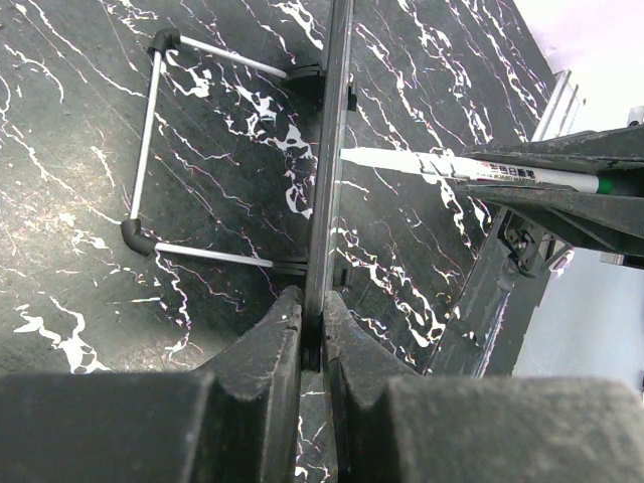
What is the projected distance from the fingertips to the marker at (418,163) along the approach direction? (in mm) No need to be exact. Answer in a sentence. Only counting the approach direction, the marker at (418,163) is forward of the fingertip plane by 74 millimetres.
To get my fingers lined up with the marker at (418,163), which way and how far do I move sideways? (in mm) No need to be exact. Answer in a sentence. In the left-right direction, the marker at (418,163) is displaced from the claw by 48 millimetres right.
